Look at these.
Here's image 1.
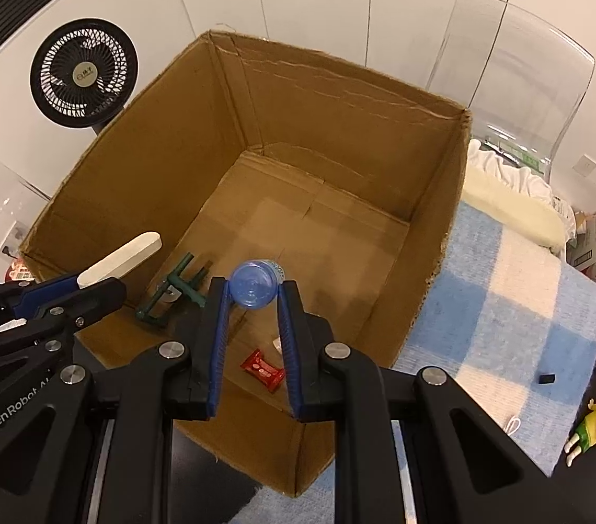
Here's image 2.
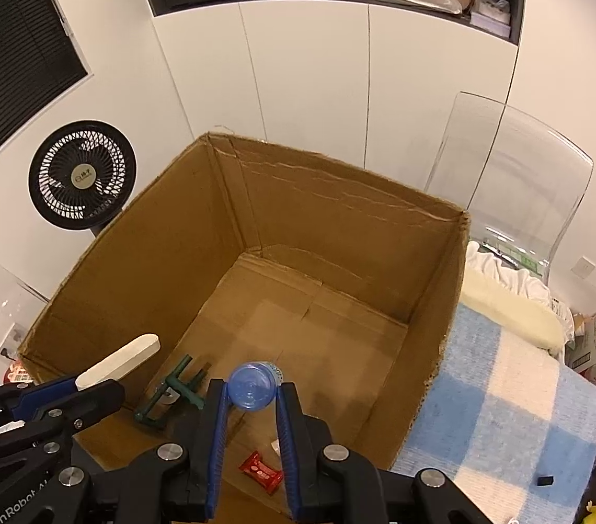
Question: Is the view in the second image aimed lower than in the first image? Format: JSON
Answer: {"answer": "no"}

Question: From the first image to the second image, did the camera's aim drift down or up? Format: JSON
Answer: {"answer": "up"}

